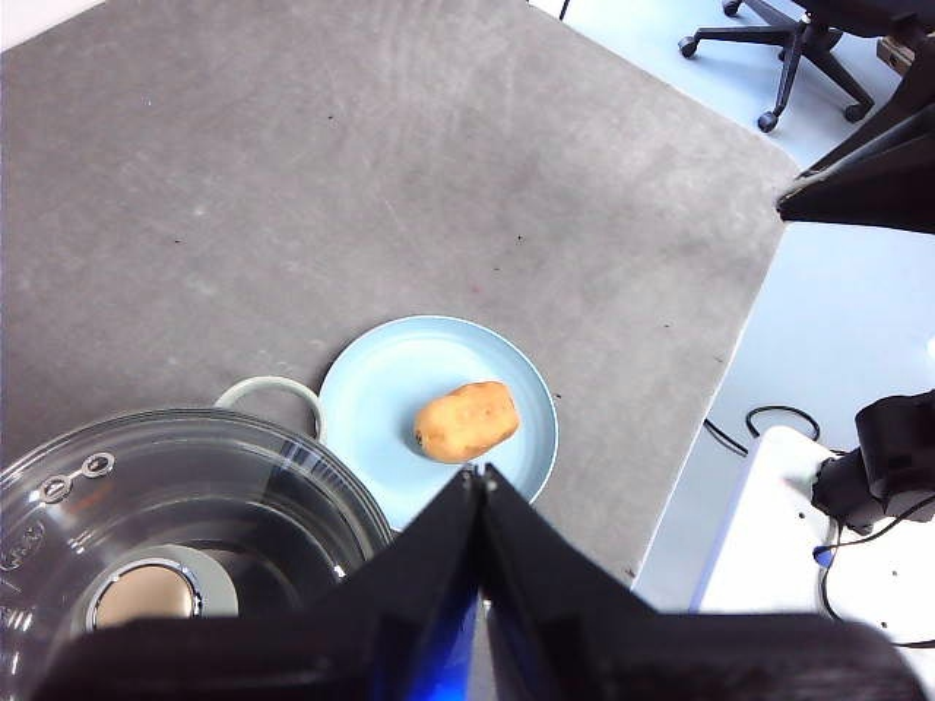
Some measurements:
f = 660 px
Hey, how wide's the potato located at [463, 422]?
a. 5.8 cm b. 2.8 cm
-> a
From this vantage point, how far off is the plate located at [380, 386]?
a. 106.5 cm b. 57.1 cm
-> b
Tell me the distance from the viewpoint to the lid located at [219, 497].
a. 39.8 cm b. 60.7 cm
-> a
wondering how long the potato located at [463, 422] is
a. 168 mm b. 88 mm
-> b
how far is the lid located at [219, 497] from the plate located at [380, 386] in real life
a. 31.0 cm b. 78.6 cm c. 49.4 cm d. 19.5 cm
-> d
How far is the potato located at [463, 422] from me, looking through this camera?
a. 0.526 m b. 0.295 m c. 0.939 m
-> a
